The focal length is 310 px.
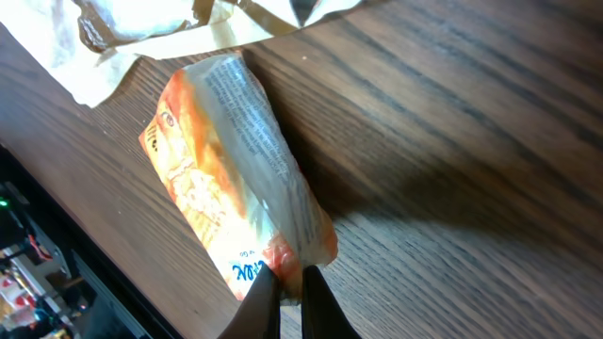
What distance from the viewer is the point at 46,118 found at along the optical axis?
0.26 m

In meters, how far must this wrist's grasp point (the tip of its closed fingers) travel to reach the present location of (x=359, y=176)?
0.04

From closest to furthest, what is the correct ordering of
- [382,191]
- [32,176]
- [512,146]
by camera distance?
[512,146]
[382,191]
[32,176]

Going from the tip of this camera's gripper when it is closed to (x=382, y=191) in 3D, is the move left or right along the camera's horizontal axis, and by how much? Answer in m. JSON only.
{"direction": "right", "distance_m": 0.026}

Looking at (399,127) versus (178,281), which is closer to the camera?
(399,127)

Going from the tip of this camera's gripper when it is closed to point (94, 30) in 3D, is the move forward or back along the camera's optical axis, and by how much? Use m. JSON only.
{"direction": "forward", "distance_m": 0.020}

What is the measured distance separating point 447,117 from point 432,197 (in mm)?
24

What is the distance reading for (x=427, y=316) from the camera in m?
0.11

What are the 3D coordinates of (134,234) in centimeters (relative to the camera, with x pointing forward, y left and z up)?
(25.5, 13.8, -5.6)

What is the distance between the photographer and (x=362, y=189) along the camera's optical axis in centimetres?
9.9

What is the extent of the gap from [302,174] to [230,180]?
2.6cm

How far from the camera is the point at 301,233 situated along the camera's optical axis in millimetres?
90

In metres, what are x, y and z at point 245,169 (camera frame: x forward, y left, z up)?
(0.087, 0.015, -0.001)

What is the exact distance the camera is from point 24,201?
0.36 m

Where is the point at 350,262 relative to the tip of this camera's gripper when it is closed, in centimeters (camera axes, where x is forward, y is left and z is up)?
(2.2, -2.0, -0.1)

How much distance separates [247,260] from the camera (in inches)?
3.50

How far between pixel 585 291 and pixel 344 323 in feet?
0.20

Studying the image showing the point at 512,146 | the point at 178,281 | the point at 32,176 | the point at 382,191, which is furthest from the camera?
the point at 32,176

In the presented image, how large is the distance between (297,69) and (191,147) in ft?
0.13

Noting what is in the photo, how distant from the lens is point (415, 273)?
101mm

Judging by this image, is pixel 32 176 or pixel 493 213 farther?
pixel 32 176

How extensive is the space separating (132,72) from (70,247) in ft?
0.98

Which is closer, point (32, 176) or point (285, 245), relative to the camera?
point (285, 245)

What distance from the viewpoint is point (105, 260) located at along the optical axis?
1.108 ft

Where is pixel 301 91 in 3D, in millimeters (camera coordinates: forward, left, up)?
(97, -1, 24)

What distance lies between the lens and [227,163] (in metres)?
0.09

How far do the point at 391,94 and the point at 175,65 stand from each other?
3.60 inches
